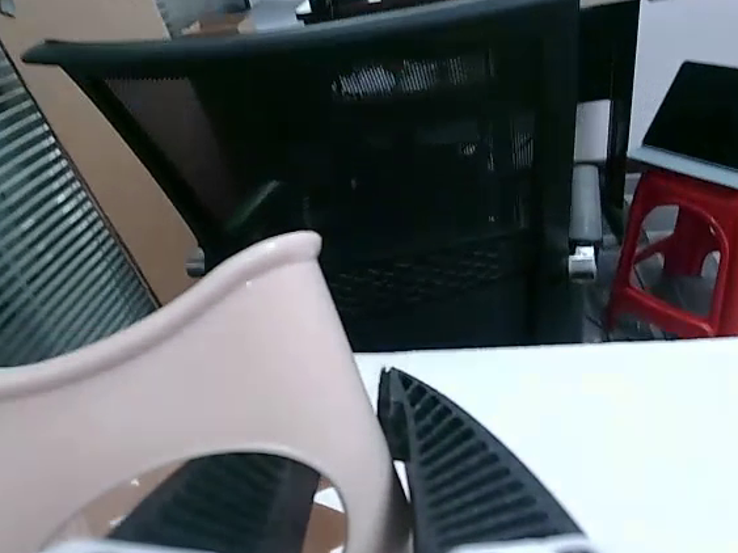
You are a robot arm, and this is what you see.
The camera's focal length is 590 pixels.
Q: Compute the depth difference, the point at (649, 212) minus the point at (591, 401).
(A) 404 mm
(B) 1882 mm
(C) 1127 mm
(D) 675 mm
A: (D)
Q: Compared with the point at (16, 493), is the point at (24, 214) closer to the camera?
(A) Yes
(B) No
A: (B)
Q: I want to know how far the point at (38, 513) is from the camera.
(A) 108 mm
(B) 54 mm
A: (A)
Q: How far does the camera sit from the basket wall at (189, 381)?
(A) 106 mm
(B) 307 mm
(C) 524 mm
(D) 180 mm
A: (A)
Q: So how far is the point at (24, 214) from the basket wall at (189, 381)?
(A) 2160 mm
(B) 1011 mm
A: (B)
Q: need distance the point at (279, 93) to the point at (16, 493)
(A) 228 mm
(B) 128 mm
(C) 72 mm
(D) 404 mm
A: (D)
